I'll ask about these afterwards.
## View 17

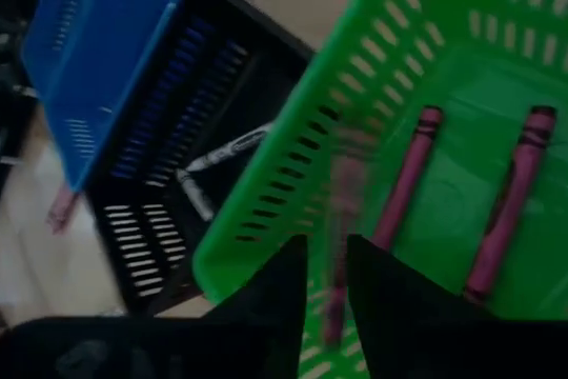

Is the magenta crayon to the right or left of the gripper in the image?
right

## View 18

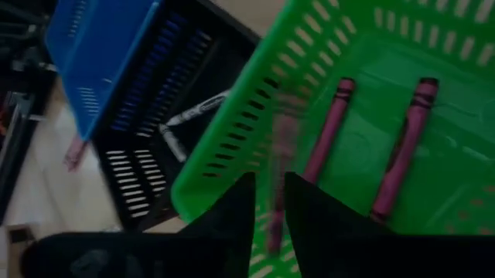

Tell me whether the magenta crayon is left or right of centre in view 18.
right

